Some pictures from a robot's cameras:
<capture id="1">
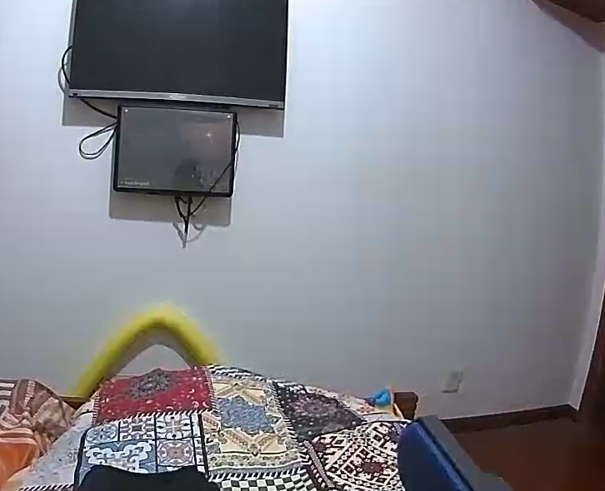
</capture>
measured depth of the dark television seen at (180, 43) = 1.59 metres
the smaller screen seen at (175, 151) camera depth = 1.62 metres
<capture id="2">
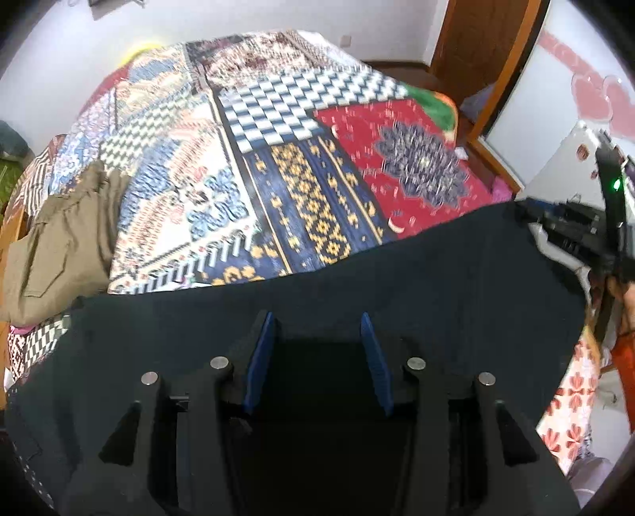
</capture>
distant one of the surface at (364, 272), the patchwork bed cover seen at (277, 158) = the patchwork bed cover seen at (277, 158)
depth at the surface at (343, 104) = 0.25 metres
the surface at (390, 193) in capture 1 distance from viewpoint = 1.93 metres
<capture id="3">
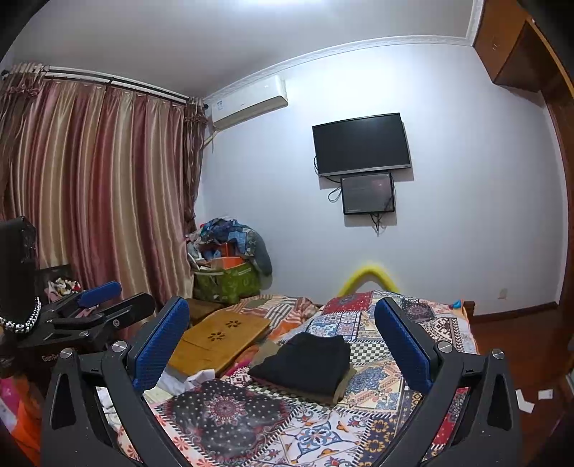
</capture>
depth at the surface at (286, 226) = 1.94 metres
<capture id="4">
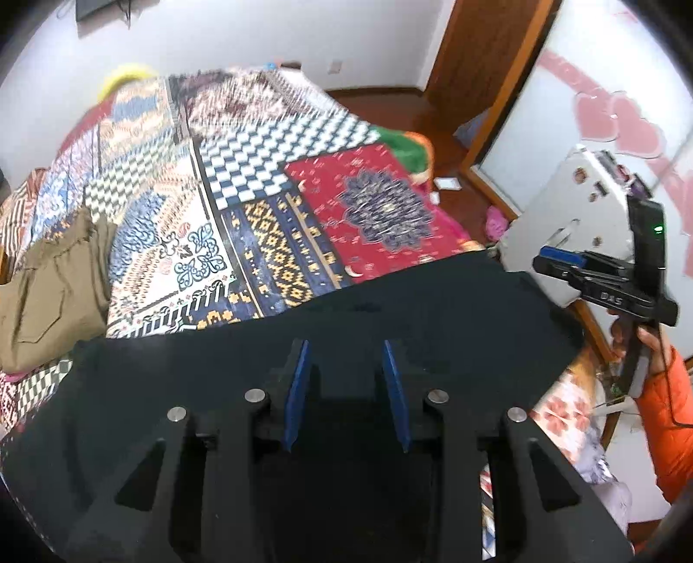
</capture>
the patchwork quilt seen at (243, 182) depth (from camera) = 0.26 metres
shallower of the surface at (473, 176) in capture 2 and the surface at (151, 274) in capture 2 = the surface at (151, 274) in capture 2
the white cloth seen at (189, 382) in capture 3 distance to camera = 0.57 metres
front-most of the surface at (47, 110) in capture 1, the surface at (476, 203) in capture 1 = the surface at (47, 110) in capture 1
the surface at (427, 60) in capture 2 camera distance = 1.45 metres
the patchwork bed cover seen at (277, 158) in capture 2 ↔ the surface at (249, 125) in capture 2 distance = 0.06 metres
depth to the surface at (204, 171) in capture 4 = 0.26 metres
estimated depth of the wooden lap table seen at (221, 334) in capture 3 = 0.94 metres
